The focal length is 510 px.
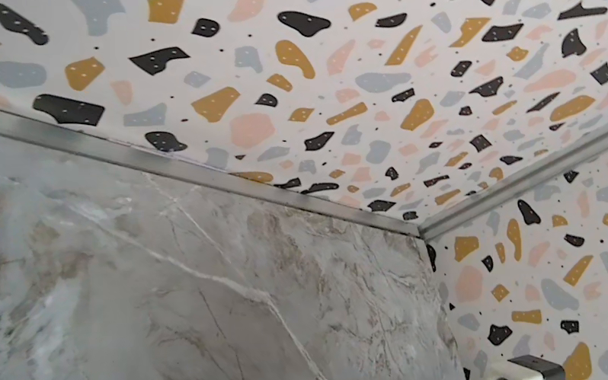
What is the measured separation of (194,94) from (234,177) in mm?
152

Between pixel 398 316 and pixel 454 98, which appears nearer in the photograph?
pixel 454 98

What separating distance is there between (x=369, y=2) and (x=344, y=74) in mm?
93

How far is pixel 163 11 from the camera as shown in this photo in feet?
1.338

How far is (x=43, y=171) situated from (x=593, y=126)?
29.51 inches

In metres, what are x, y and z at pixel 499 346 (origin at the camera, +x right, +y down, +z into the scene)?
(0.338, 0.248, 0.865)

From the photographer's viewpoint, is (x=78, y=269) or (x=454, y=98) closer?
(x=78, y=269)

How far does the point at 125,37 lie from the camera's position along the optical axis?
1.396ft

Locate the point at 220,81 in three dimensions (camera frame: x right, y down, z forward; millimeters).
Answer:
(-76, -98, 495)

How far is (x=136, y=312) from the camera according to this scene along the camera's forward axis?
0.459 meters

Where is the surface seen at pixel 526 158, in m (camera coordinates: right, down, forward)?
(0.374, -0.050, 0.816)

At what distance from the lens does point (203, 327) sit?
499 mm

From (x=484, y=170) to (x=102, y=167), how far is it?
1.937 ft

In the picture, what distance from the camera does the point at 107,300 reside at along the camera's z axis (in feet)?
1.455

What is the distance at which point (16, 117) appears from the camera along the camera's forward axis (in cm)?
46.5

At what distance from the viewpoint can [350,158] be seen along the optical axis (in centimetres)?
68.3

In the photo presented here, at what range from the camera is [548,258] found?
0.832 metres

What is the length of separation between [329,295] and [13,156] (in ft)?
1.223

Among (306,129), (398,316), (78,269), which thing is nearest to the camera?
(78,269)

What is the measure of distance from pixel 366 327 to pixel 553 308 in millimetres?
356

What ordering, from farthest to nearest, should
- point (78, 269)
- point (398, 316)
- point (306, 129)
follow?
1. point (398, 316)
2. point (306, 129)
3. point (78, 269)

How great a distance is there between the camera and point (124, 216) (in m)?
0.486
